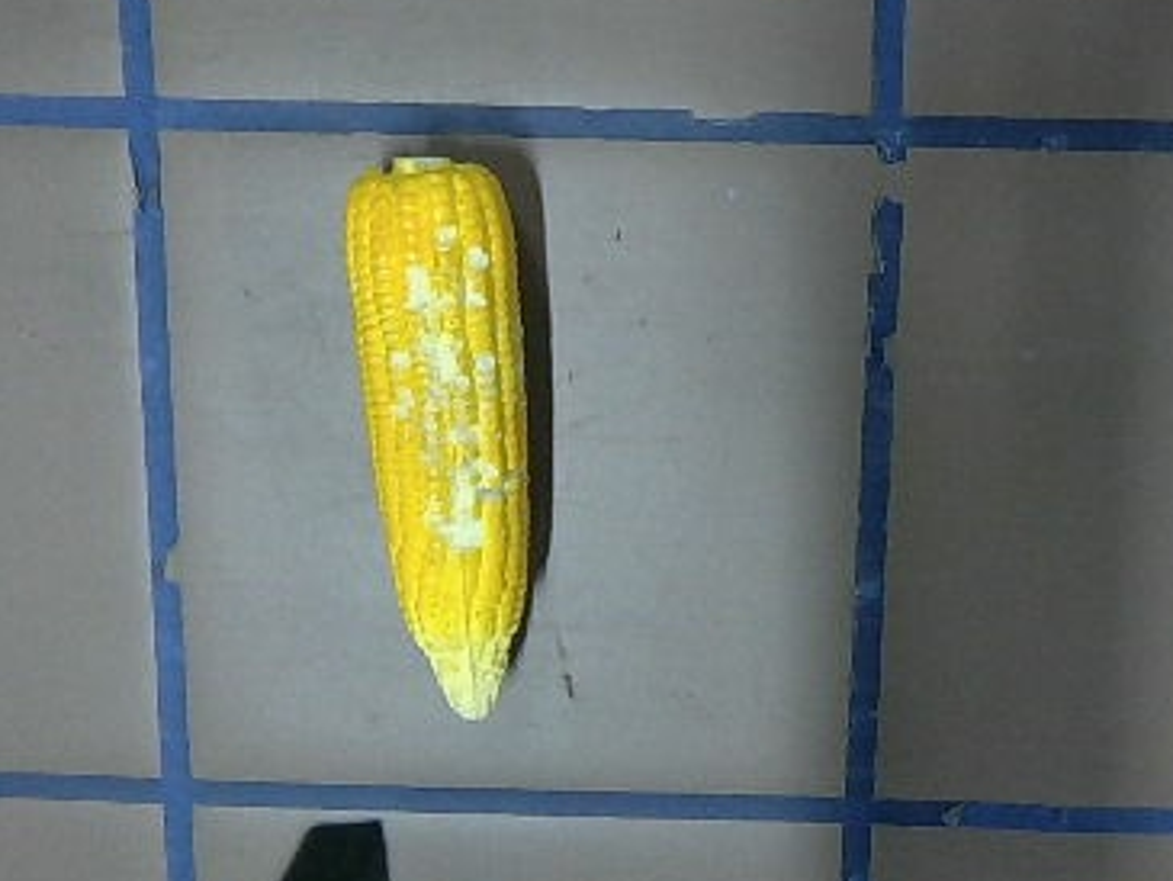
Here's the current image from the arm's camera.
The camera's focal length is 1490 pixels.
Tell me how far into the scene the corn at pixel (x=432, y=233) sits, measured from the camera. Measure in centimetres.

~43.6 centimetres

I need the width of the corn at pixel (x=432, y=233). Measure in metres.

~0.046 metres

